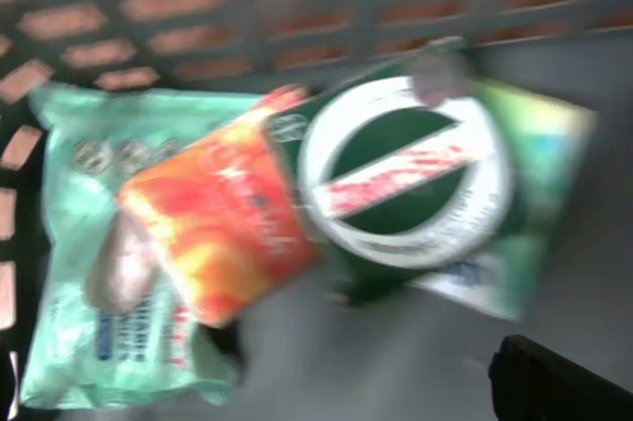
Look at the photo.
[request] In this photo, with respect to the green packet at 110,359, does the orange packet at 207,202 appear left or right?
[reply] Right.
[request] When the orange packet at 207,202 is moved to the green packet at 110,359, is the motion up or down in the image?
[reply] Down.
